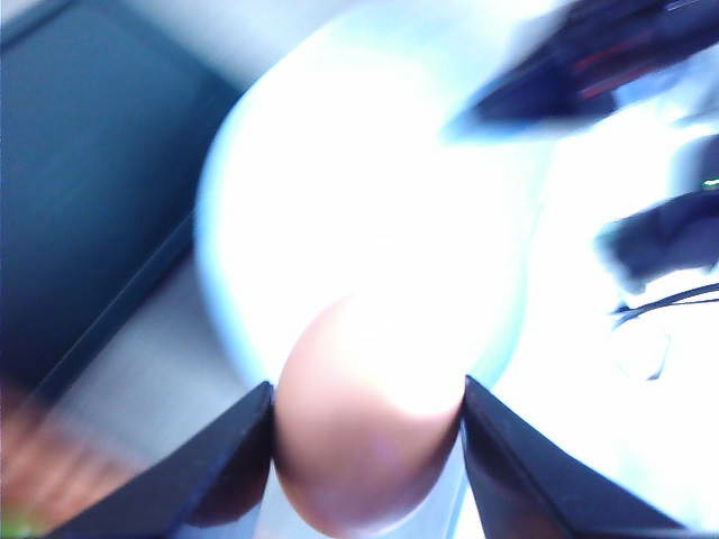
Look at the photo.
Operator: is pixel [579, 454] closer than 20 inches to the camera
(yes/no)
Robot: yes
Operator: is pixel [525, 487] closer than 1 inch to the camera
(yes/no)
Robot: no
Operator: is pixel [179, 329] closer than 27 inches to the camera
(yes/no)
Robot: yes
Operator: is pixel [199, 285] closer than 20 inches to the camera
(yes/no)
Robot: yes
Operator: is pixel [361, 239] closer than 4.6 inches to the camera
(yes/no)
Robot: no
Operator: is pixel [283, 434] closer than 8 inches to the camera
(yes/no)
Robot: yes
